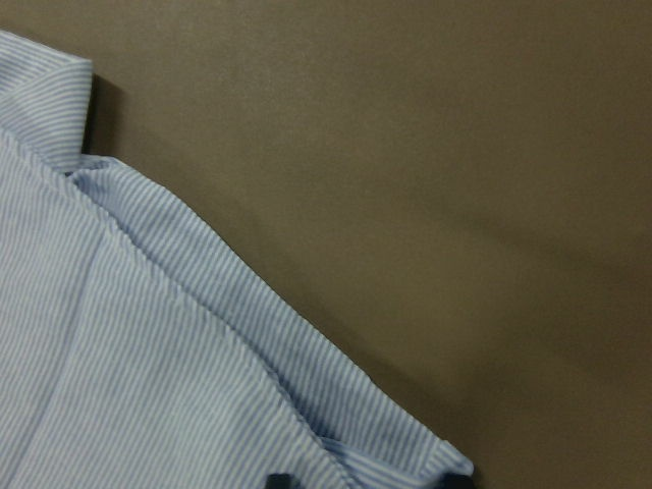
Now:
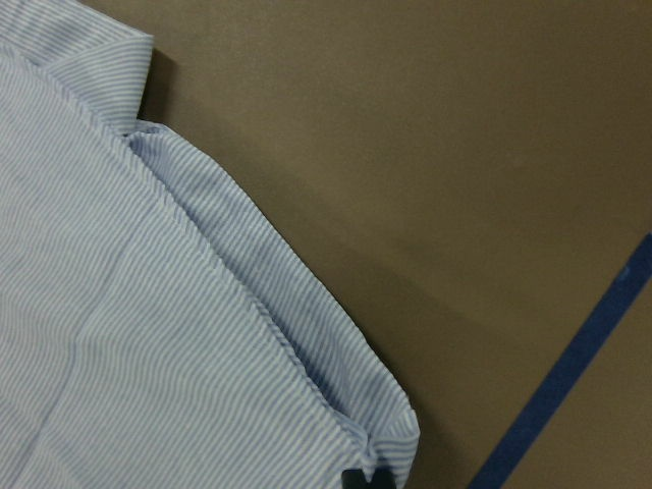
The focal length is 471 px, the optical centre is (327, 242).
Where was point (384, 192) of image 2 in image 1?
[460, 266]
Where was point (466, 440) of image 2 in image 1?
out of view
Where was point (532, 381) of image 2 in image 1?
out of view
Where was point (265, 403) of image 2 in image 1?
out of view
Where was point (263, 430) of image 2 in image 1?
out of view
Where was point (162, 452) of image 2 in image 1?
out of view
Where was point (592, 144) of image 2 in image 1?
out of view
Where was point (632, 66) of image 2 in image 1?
out of view
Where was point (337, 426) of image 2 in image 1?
out of view
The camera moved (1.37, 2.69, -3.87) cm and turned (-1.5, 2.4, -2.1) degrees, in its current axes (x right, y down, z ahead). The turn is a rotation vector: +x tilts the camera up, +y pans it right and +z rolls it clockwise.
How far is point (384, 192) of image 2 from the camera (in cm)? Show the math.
In image 1: (460, 266)
Lens distortion: small
With the camera's turn undone = (460, 266) rotated by (1.5, -2.4, 2.1) degrees = (438, 258)
Shift in y = 258 - 192 = 66 px
Pixels from centre = 258 - 242 = 16 px
Depth = (focal length * move down - pixels from centre * move ahead) / shift = (471 * 2.69 - 16 * (-3.87)) / 66 = (1266.99 - (-61.92)) / 66 = 1328.91 / 66 = 20.1 cm
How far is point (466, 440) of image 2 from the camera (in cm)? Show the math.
In image 1: out of view, so can't triangulate
Estimated depth: about 18.6 cm
